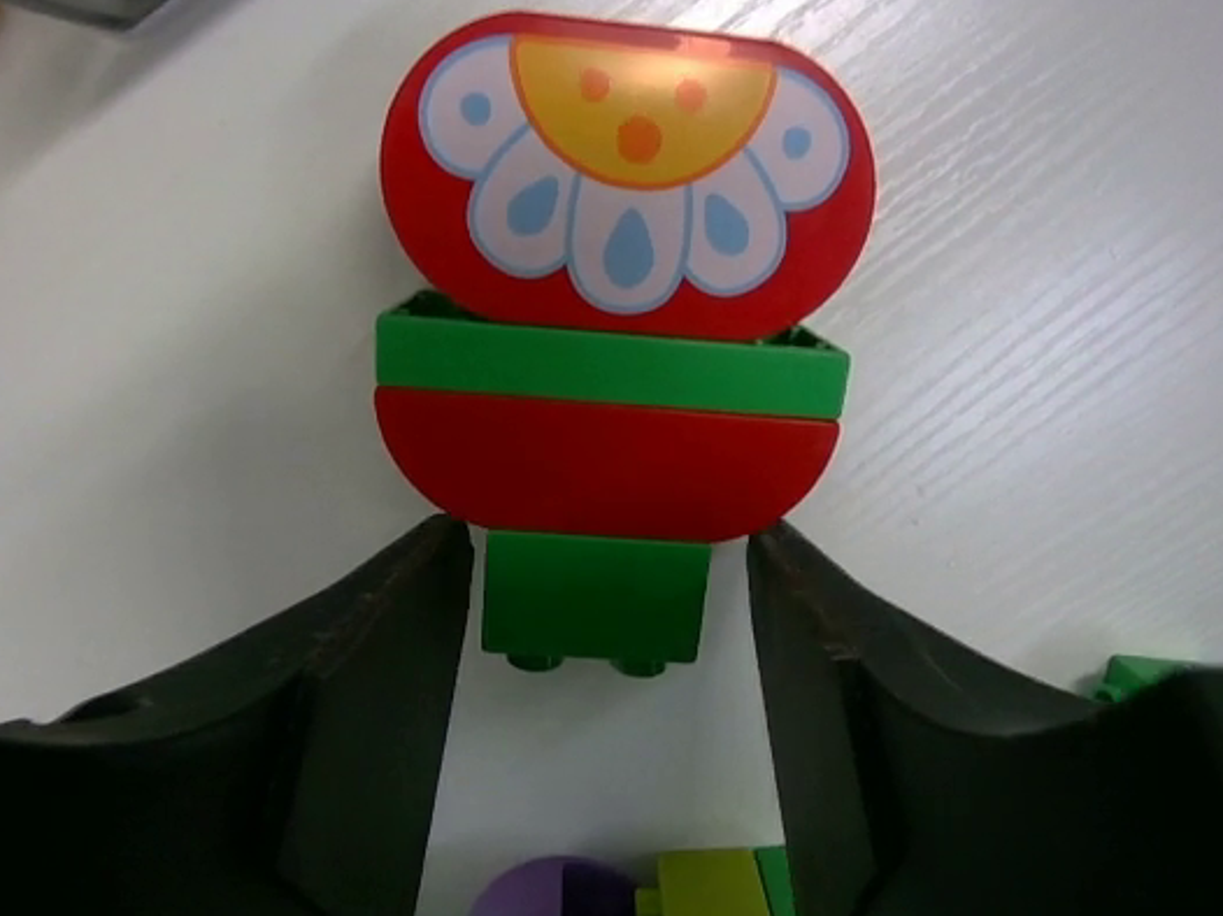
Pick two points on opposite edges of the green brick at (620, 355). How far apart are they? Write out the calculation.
Actual size ≈ 6.2 cm
Edge pixels: (378, 337), (847, 373)
Size in the image = √((847 - 378)² + (373 - 337)²) = 470 px
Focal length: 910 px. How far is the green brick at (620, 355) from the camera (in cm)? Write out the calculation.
Distance from the camera = focal length · actual size / size in the image = 910 · 6.2 / 470 = 12.0 cm
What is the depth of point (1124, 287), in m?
0.156
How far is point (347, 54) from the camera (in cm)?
13.9
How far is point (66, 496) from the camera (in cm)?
15.2
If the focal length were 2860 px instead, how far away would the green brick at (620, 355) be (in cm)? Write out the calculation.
Distance from the camera = focal length · actual size / size in the image = 2860 · 6.2 / 470 = 37.7 cm
